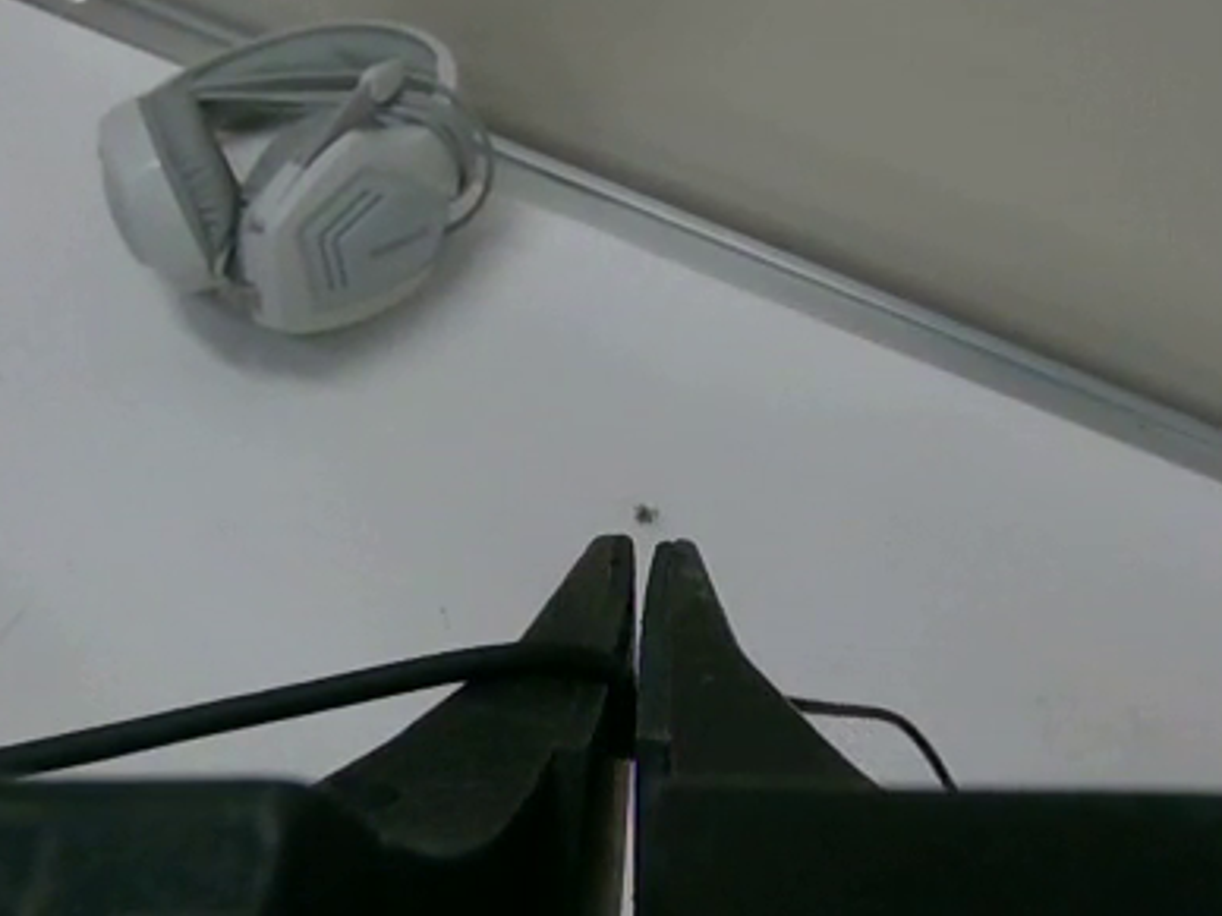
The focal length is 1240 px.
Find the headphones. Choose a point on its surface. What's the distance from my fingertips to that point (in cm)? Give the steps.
Where the fingertips would meet: at (643, 568), depth ≈ 14.9 cm
Headphones: at (373, 165), depth ≈ 55.2 cm
Forward = object depth − fingertip depth = 55.2 − 14.9 = 40.3 cm
Right of the fingertips ≈ -13.7 cm
Down from the fingertips ≈ -12.8 cm
Straight-line distance = √(forward² + right² + down²) = √(40.3² + (-13.7)² + (-12.8)²) = 44.4 cm
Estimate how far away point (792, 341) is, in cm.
61.3
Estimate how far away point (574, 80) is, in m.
0.66
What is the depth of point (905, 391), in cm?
59.7
